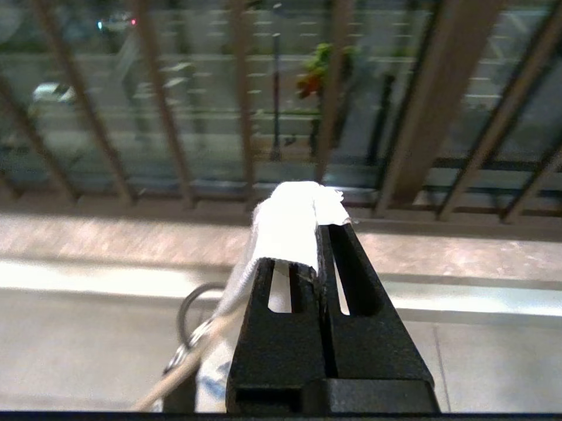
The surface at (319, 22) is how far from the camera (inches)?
20.9
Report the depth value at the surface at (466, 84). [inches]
22.2
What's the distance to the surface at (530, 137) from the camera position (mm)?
628
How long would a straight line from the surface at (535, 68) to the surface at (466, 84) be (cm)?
8.9
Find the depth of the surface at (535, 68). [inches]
20.9
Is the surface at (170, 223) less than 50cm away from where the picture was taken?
No
